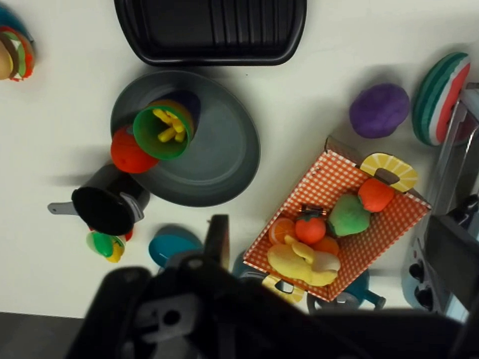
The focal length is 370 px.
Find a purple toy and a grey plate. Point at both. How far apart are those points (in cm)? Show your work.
Purple toy: pixel (379, 108), depth ≈ 49.2 cm
Grey plate: pixel (199, 180), depth ≈ 65.9 cm
Offset in the image plane ≈ 28.3 cm
Depth offset = 65.9 − 49.2 = 16.7 cm
Total distance = √(offset in the image plane² + depth offset²) = √(28.3² + 16.7²) = 32.9 cm
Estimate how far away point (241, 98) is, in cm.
57.7
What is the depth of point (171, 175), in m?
0.67
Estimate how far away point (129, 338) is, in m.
0.09
